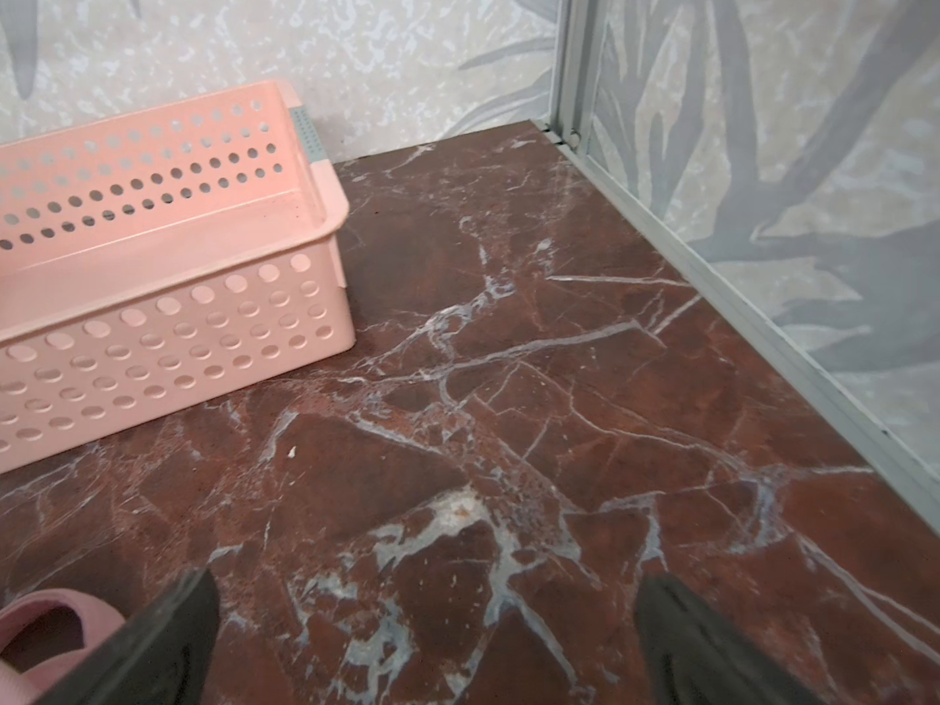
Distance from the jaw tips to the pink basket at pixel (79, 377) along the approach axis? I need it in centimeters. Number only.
11.5
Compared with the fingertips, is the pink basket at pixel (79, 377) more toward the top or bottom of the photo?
top
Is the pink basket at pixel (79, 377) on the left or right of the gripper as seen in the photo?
left
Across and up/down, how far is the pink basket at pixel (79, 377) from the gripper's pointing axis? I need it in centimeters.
left by 16.3; down by 2.2
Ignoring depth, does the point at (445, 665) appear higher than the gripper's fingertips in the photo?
no
